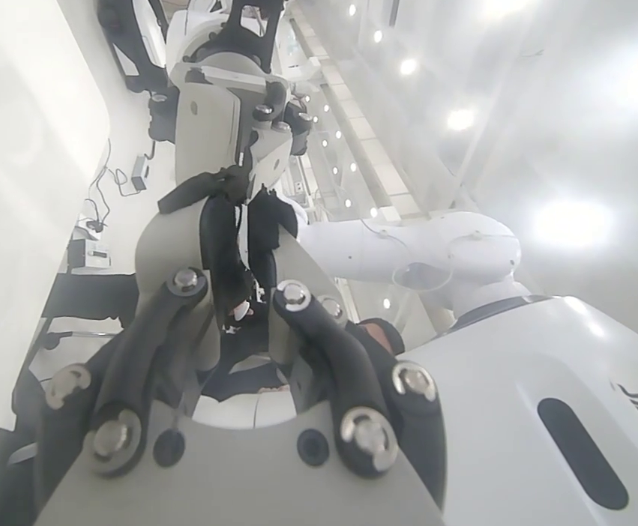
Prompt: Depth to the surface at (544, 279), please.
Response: I'd say 389.7 cm.

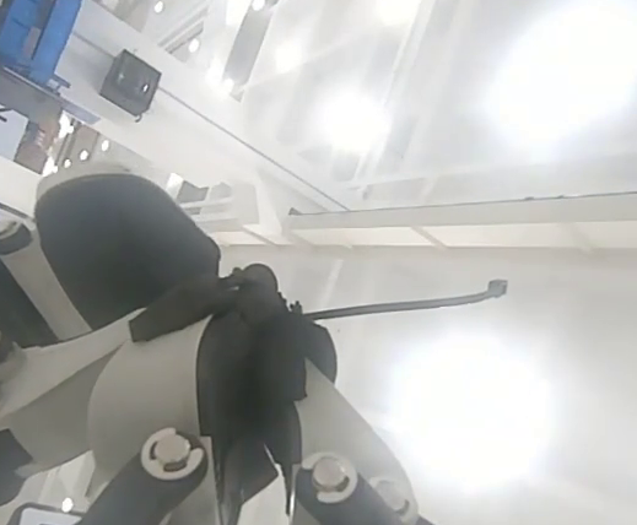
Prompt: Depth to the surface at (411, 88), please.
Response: I'd say 468.4 cm.

